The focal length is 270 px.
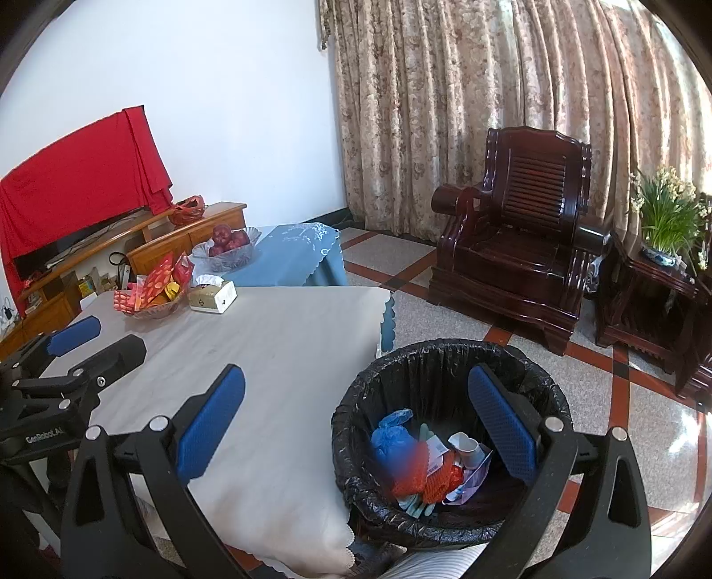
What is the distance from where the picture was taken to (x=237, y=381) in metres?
0.106

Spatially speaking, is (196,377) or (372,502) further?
(196,377)

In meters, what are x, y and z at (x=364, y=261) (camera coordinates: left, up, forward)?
(-0.053, 0.229, 2.003)

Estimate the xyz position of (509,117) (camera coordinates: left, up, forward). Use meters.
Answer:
(-1.028, 1.178, 1.347)

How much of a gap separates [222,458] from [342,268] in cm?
109.3

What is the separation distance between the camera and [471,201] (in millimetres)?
1262

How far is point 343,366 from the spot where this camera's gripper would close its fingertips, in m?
0.351

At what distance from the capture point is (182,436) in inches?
2.55

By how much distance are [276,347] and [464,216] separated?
112.7 centimetres

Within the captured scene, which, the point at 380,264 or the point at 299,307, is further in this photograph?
the point at 380,264

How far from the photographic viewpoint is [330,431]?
355 mm

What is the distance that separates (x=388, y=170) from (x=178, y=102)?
183.5 centimetres

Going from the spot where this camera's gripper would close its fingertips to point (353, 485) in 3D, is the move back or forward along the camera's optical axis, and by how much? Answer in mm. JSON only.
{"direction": "forward", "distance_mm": 123}

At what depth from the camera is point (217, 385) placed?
93 millimetres

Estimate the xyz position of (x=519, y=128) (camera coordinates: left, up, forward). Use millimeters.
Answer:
(-1011, 1022, 1256)

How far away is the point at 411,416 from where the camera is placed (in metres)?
0.446

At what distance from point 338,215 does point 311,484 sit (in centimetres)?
267.0

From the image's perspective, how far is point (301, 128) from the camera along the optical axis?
6.953 ft

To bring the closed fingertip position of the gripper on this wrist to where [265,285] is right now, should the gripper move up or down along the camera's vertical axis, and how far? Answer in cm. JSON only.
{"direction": "up", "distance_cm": 5.7}

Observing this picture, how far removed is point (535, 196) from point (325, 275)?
51.64 inches

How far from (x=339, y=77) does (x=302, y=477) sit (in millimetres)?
2867

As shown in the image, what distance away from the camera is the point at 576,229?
779 millimetres

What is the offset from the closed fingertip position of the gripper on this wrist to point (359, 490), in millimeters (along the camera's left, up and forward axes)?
(-1, -184, 117)

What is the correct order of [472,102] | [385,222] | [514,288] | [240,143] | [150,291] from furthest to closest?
[385,222], [240,143], [472,102], [514,288], [150,291]

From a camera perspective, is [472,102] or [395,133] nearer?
[472,102]

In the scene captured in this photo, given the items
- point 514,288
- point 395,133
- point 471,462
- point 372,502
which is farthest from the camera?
point 395,133

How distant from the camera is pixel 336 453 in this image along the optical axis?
11.77 inches
